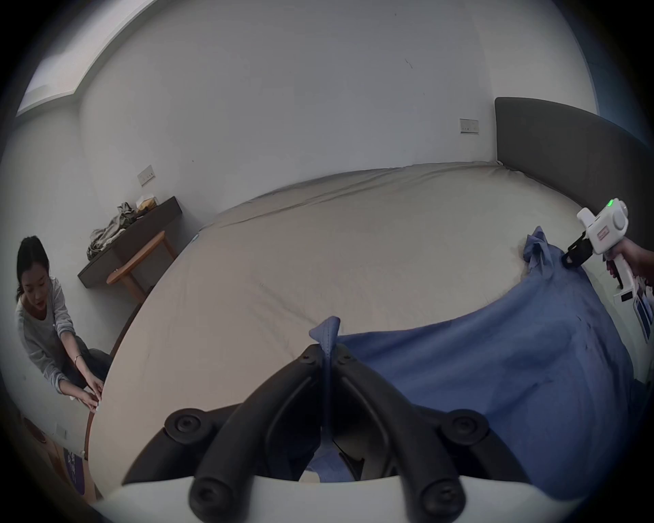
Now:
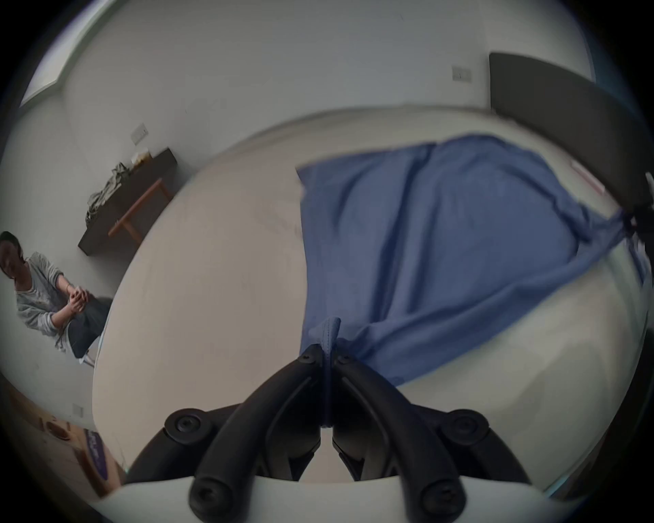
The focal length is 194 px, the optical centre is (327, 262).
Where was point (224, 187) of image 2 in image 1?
[227, 269]
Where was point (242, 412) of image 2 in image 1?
on the gripper
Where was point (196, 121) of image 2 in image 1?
[202, 173]
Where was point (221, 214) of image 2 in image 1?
[223, 312]
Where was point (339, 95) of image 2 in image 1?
[348, 156]
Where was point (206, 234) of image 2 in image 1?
[208, 338]
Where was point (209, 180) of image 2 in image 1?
[212, 250]
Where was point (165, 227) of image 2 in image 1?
[164, 301]
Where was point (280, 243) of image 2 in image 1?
hidden
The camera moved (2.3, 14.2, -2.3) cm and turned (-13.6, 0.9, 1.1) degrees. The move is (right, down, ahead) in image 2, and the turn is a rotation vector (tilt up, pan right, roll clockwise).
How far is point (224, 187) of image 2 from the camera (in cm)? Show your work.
Match in image 1: (227, 269)
Lens distortion: too large to triangulate
Estimated depth ≈ 53.6 cm
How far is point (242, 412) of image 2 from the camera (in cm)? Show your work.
Match in image 1: it moves with the camera, so can't triangulate
Estimated depth ≈ 4.9 cm
